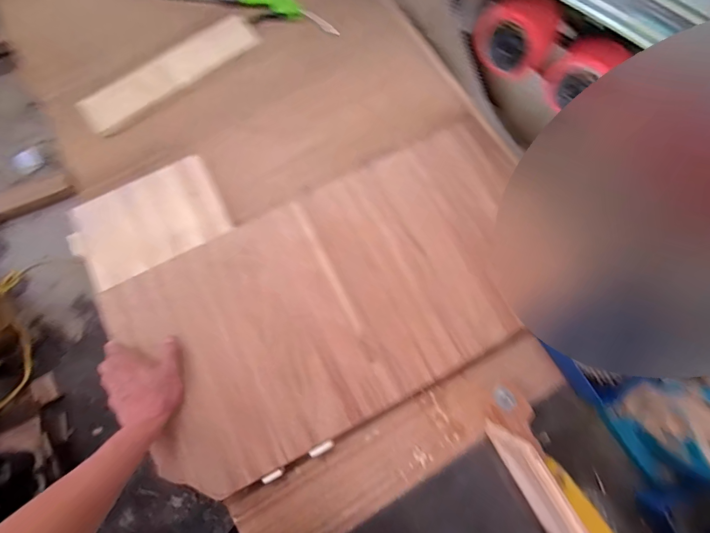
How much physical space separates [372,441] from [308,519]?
152 millimetres

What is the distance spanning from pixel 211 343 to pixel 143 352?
0.10 m

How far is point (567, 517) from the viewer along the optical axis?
1.382 feet

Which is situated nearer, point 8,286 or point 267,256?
point 267,256

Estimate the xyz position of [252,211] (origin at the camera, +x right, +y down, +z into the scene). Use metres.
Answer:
(-0.191, -0.102, 0.640)

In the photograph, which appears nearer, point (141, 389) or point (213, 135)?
point (141, 389)

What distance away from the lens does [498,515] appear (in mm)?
549

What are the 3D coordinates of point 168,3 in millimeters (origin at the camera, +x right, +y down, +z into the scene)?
(-469, -660, 861)

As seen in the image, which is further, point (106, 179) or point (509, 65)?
point (106, 179)

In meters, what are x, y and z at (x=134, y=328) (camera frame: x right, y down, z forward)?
(-0.366, 0.103, 0.568)

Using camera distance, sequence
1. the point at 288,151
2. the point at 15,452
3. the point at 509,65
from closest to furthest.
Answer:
the point at 509,65
the point at 288,151
the point at 15,452

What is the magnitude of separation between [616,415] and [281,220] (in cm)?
63.0

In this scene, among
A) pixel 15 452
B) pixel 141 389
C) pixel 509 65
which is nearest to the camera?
pixel 141 389

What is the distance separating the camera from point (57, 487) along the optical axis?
1.250ft

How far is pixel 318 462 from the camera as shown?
0.56 m

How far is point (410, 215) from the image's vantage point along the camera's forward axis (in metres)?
0.62

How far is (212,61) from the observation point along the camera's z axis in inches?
29.21

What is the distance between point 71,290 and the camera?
58.95 inches

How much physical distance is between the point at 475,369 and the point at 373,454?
221 millimetres

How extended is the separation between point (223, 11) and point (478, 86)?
58.6 cm

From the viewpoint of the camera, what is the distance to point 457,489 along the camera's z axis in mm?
571

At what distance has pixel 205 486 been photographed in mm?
519

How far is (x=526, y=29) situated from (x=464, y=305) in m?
0.43
